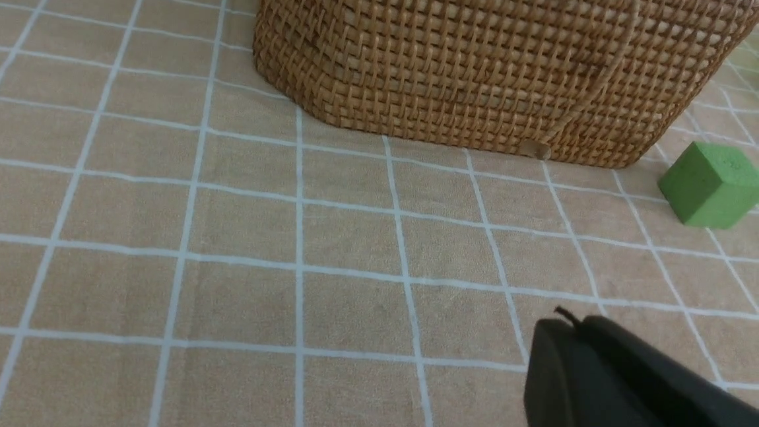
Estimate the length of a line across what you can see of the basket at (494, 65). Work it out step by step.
Real size ≈ 24.7 cm
Edge pixels: (255, 67), (719, 67)
Size in the image = 719 − 255 = 464 px
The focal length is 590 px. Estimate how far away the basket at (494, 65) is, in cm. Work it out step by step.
Depth = focal length × real size ÷ size in the image = 590 × 24.7 ÷ 464 = 31.4 cm
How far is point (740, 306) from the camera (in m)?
0.307
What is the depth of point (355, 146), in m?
0.315
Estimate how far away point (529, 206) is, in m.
0.318
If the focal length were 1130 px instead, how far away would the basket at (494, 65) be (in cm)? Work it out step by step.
Depth = focal length × real size ÷ size in the image = 1130 × 24.7 ÷ 464 = 60.2 cm
